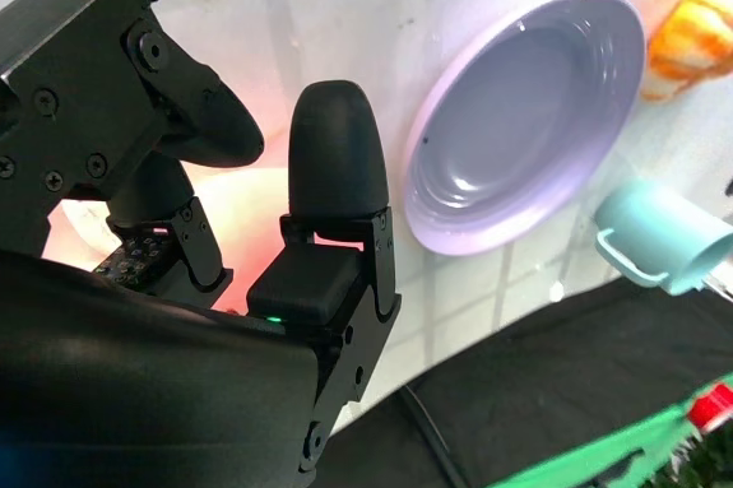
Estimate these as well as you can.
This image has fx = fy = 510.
Question: the plate at (530,124), width
A: 0.19 m
B: 0.13 m
C: 0.27 m
Answer: A: 0.19 m

Question: Tell me the distance between the camera and the plate at (530,124).
A: 0.10 m
B: 0.24 m
C: 0.36 m
D: 0.15 m
Answer: C: 0.36 m

